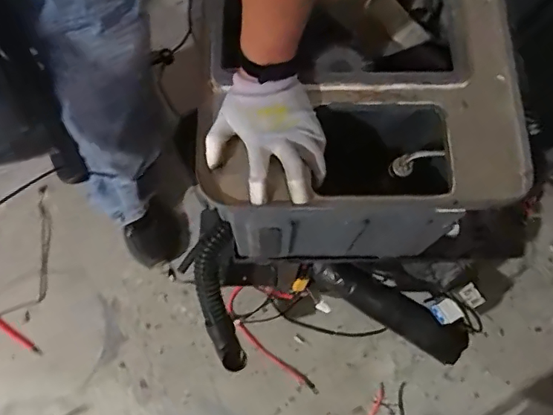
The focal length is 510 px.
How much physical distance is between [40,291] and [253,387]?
0.511 metres

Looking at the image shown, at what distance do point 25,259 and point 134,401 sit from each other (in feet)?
1.302

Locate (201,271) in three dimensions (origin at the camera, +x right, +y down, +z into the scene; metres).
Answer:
(-0.134, 0.114, 0.901)

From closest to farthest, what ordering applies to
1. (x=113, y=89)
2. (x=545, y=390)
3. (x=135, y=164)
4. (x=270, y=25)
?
(x=270, y=25), (x=113, y=89), (x=135, y=164), (x=545, y=390)

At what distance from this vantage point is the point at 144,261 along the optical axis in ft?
3.685

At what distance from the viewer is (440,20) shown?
28.05 inches

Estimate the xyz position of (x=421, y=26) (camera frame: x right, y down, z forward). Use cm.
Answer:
(19.3, -24.0, 67.9)

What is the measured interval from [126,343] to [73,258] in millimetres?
229

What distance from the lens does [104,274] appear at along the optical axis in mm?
1133

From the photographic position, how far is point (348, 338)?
3.624 feet

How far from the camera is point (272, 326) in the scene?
110.2 centimetres

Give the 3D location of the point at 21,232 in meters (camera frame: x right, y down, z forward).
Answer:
(-0.575, 0.056, 1.144)

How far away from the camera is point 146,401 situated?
1.050m

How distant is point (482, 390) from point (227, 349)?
553 millimetres

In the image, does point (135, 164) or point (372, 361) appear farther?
point (372, 361)

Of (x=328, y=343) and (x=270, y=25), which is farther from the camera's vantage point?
(x=328, y=343)

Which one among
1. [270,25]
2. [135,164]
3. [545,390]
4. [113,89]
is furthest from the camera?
[545,390]

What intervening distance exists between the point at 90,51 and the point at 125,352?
706mm

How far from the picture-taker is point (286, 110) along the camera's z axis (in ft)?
1.794

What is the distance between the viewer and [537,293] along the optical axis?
110.7 centimetres

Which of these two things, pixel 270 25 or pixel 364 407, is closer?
pixel 270 25

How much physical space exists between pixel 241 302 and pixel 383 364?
33.2 centimetres

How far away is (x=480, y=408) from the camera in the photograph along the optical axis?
41.44 inches
